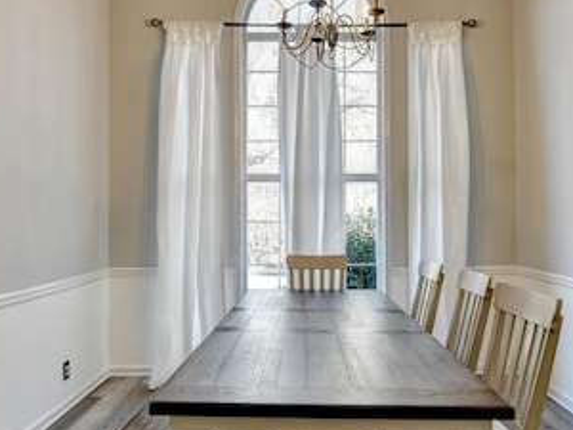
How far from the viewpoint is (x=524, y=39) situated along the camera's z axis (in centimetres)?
395

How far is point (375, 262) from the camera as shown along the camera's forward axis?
4.25 metres

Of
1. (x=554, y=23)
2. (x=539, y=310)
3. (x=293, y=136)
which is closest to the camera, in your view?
(x=539, y=310)

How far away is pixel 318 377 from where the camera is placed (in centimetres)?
173

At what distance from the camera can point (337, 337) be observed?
224cm

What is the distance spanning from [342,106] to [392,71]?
0.45 meters

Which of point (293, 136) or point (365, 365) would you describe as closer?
point (365, 365)

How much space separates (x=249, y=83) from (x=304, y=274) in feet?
5.15

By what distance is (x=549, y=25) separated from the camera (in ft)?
11.8

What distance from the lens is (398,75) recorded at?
417cm

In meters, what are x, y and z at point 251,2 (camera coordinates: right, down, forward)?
(-0.26, -1.60, 4.25)

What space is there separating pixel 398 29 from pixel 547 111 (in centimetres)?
124

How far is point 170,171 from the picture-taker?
4.06 meters

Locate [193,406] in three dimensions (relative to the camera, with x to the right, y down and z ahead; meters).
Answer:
(-0.24, 0.50, 1.51)

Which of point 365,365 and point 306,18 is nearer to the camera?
point 365,365

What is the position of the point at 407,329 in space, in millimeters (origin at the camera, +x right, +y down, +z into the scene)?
(518, 481, 2366)

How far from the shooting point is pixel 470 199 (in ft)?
13.6

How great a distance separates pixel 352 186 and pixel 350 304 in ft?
4.92

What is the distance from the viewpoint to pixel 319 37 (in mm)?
2634

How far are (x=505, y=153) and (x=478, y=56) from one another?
0.75m

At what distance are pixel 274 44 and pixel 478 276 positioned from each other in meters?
2.62

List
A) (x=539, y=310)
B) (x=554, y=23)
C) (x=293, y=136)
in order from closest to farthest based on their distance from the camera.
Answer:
(x=539, y=310) < (x=554, y=23) < (x=293, y=136)

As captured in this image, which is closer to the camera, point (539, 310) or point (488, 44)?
point (539, 310)
